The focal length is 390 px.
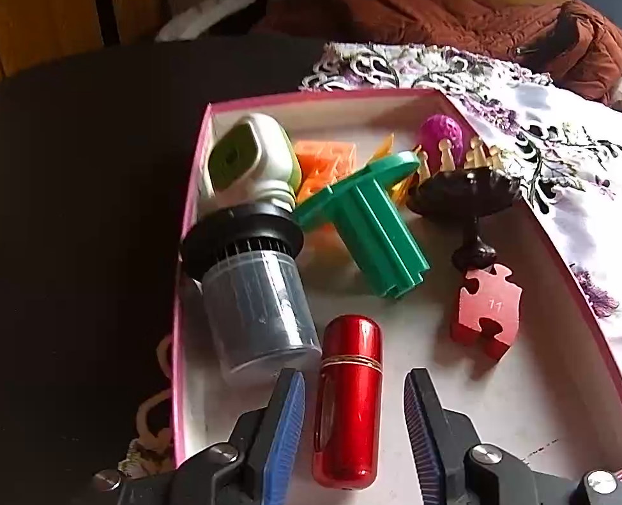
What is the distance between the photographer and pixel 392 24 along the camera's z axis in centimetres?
57.9

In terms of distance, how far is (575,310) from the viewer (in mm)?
161

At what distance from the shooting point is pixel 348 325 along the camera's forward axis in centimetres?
15.9

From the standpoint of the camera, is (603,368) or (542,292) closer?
(603,368)

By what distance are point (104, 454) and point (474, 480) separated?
16.1cm

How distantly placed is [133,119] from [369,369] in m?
0.321

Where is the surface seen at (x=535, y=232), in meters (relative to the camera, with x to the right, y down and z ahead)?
(0.124, -0.012, 0.193)

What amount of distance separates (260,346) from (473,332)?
0.317ft

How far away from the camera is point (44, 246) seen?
235 mm

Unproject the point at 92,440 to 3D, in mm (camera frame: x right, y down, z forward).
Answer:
(-107, 87, 152)

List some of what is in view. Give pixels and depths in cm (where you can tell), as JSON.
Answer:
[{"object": "brown jacket", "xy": [458, 20], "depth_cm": 62.1}, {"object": "magenta perforated egg", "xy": [441, 135]}, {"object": "pink-rimmed box", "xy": [610, 359], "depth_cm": 13.5}]

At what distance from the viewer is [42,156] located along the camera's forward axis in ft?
1.025

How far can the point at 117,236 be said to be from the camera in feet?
0.773

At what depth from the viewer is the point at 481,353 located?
17.3cm

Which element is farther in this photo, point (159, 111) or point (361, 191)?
point (159, 111)

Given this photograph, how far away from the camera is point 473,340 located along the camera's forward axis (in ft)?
0.562

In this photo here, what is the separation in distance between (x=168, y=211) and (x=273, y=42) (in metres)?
0.303

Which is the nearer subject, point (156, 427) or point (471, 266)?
point (156, 427)
